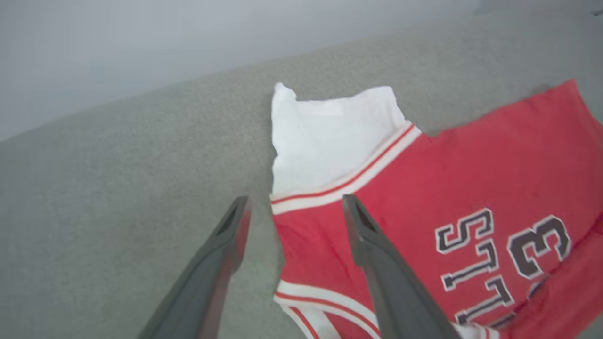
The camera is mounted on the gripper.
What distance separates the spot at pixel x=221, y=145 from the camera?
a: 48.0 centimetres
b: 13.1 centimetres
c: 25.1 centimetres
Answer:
c
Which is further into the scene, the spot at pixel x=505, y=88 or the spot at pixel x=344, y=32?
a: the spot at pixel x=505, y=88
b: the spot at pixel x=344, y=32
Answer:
b
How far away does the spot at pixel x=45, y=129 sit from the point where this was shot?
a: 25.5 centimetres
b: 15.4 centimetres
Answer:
a
